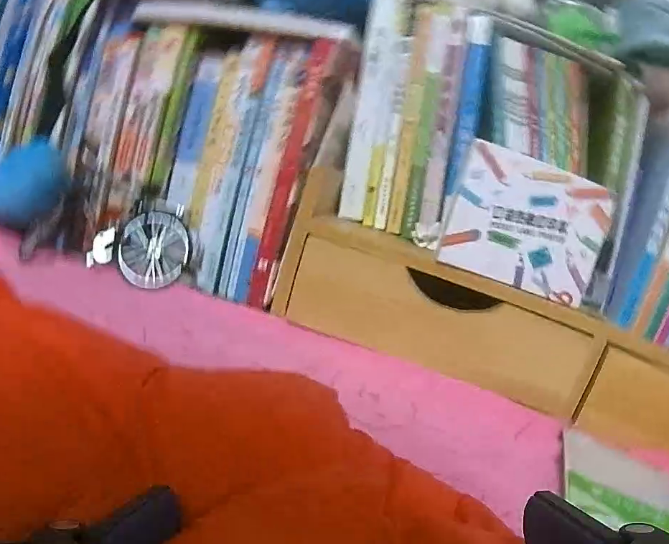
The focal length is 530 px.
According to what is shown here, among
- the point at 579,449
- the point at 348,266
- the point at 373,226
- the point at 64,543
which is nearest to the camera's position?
the point at 64,543

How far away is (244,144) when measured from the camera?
0.441 m

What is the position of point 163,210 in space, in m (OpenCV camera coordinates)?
(-0.149, -0.057, 0.455)

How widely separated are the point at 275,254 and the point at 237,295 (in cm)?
5.8

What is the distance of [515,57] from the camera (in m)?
0.417

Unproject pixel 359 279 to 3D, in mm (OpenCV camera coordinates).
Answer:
(18, 5, 395)

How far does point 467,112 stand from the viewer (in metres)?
0.430

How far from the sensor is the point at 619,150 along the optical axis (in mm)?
402

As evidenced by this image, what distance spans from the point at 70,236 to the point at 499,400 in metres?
0.386

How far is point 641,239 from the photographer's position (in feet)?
1.246

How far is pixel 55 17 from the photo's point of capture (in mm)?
415

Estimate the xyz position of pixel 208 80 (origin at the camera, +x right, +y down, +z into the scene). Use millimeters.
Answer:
(-111, -173, 450)

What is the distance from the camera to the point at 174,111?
0.449 metres

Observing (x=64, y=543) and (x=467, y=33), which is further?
(x=467, y=33)

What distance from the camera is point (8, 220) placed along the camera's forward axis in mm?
410

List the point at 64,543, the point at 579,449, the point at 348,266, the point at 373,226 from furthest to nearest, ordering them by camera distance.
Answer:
the point at 373,226 > the point at 348,266 > the point at 579,449 > the point at 64,543

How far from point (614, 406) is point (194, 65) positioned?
0.451 meters

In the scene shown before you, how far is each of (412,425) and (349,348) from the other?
90 millimetres

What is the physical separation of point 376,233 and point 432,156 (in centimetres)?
8.3

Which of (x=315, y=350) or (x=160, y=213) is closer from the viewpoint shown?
(x=315, y=350)

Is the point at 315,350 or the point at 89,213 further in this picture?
the point at 89,213

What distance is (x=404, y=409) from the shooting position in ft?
1.113

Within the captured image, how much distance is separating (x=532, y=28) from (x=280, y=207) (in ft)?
0.869
